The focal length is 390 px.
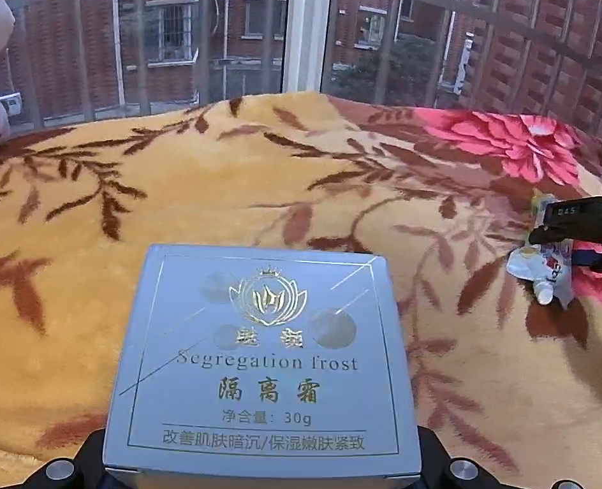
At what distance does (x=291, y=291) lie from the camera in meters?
0.091

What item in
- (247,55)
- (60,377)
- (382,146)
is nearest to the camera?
(60,377)

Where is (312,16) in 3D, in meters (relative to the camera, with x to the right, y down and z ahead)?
(0.025, -0.349, 0.524)

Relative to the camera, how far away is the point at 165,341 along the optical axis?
0.253 ft

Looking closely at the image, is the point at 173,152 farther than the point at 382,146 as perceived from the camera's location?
No

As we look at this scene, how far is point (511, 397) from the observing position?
0.777ft

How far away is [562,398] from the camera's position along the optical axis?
0.780 ft

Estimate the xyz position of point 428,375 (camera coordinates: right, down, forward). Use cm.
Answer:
(8.8, 8.6, 24.7)

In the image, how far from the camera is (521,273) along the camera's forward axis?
1.100 feet

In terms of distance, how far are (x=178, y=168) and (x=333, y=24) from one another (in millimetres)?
379

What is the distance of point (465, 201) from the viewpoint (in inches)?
17.25

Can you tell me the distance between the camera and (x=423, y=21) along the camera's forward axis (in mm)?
626

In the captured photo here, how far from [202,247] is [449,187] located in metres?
0.420

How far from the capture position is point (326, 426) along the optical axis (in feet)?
0.227

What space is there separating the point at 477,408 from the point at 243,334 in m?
0.215

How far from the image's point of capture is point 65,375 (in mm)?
200

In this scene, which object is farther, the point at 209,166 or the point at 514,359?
the point at 209,166

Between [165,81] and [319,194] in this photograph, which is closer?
[319,194]

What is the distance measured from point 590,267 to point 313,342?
0.398m

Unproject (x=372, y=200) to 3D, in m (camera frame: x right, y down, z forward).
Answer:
(0.073, -0.046, 0.395)

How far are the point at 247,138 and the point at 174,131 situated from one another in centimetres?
9.7

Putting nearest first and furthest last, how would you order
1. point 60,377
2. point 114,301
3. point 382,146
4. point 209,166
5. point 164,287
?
1. point 164,287
2. point 60,377
3. point 114,301
4. point 209,166
5. point 382,146

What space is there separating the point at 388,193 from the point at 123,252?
27.3 cm
